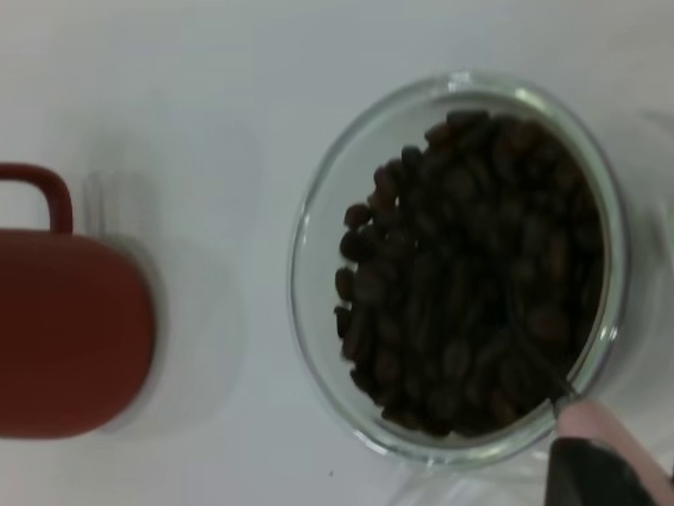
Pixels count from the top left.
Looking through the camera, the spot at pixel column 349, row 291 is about 21.8 centimeters away.
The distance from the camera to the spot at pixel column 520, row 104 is 19.1 centimeters.
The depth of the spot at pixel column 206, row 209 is 36.5 centimeters.
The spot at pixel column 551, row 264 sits 18.2 centimeters from the camera.
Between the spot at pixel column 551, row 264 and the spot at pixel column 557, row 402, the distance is 2.9 centimeters.
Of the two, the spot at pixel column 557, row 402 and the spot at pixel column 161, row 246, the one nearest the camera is the spot at pixel column 557, row 402.
